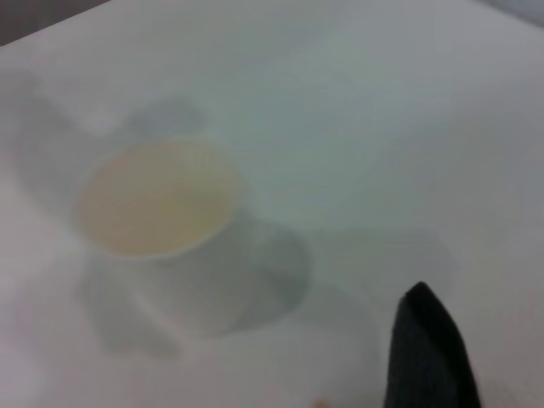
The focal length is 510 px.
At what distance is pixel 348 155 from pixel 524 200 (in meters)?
0.11

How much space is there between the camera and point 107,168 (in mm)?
242

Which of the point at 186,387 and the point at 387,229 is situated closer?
the point at 186,387

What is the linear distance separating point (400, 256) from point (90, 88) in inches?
11.84

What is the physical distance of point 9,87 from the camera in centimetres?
45.4

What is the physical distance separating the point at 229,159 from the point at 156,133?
0.221 ft

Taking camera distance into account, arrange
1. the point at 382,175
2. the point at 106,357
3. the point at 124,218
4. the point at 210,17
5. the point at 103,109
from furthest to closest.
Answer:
the point at 210,17 → the point at 103,109 → the point at 382,175 → the point at 106,357 → the point at 124,218

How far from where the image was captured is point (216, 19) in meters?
0.49

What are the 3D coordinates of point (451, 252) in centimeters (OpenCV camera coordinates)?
(9.4, 2.5, 27.9)

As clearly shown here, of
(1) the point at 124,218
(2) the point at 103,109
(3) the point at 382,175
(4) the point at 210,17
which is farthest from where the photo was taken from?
(4) the point at 210,17

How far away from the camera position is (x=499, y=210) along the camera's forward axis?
11.55 inches

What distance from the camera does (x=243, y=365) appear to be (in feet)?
0.83

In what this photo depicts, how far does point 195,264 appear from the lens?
298mm

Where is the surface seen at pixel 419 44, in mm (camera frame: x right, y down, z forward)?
(112, -127, 411)

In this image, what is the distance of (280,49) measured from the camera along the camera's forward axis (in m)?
0.44

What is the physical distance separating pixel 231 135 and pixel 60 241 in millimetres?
134

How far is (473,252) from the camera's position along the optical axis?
0.28m

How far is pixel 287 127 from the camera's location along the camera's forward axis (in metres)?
0.37

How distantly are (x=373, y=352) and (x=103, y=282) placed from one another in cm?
15.7

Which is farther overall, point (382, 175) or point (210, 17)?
point (210, 17)

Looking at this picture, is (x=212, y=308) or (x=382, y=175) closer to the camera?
(x=212, y=308)

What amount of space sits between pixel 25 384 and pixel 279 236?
0.500 ft

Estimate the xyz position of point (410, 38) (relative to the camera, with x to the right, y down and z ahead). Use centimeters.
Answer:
(10.7, -13.4, 41.8)
